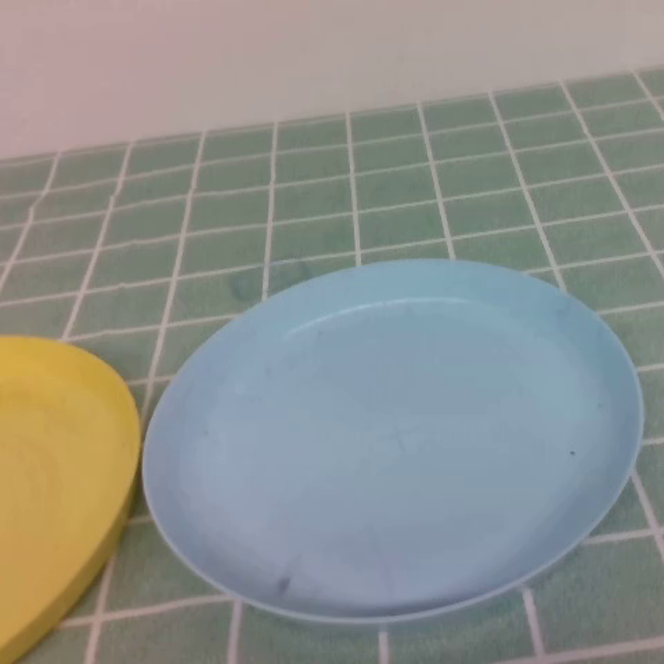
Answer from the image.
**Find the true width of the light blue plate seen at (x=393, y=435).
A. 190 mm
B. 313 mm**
A

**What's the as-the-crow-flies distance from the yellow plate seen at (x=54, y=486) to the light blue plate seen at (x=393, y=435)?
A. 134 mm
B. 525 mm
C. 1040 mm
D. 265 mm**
A

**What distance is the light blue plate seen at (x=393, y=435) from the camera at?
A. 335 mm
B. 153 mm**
A

